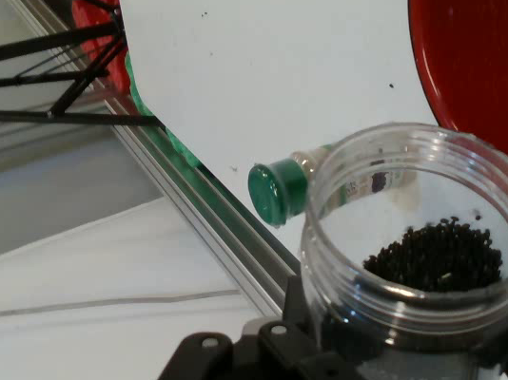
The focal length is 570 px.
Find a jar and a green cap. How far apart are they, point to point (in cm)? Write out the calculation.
Jar: pixel (417, 342), depth ≈ 13.7 cm
Green cap: pixel (278, 183), depth ≈ 31.7 cm
Offset across the image ≈ 5.6 cm
Depth offset = 31.7 - 13.7 = 18.0 cm
Distance = sqrt(offset across the image^2 + depth offset^2) = sqrt(5.6^2 + 18.0^2) = 18.9 cm
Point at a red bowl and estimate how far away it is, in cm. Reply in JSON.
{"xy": [501, 40], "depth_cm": 24.6}
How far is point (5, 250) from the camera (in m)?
0.912
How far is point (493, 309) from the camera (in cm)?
13.6
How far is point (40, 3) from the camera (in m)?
1.644
